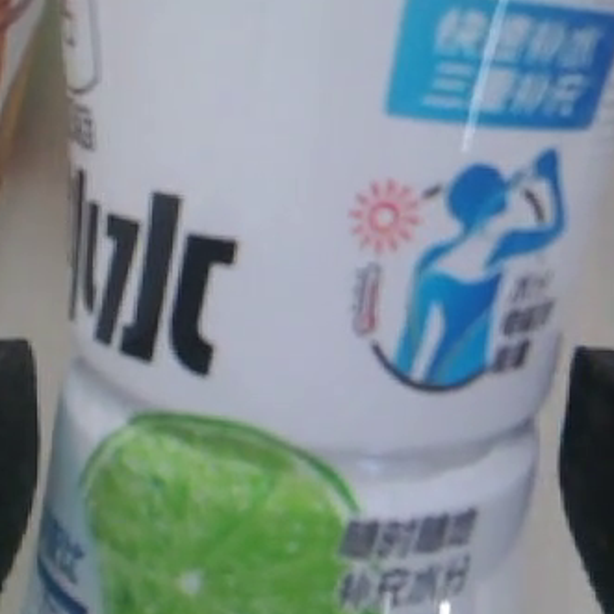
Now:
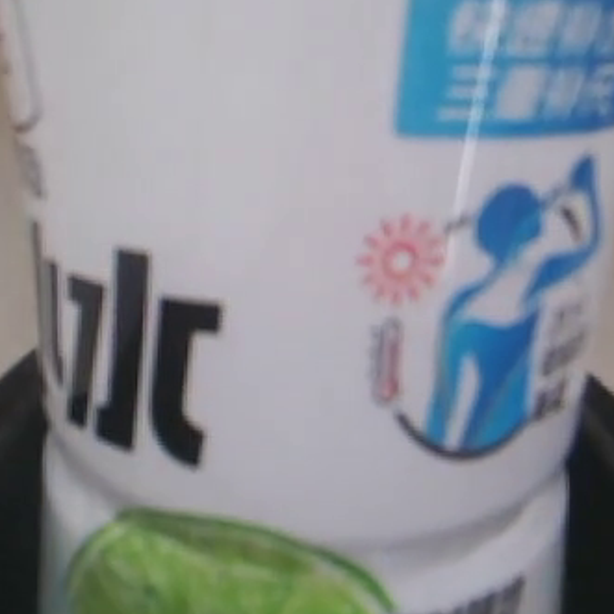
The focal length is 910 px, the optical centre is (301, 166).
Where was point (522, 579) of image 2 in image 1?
moved
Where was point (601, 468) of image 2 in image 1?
on the gripper
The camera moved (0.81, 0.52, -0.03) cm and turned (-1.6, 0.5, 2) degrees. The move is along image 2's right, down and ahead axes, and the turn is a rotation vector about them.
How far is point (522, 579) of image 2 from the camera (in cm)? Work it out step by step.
Match in image 1: it moved, so can't triangulate
Depth: about 8.0 cm
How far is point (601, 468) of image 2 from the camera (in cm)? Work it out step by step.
Match in image 1: it moves with the camera, so can't triangulate
Depth: about 8.9 cm
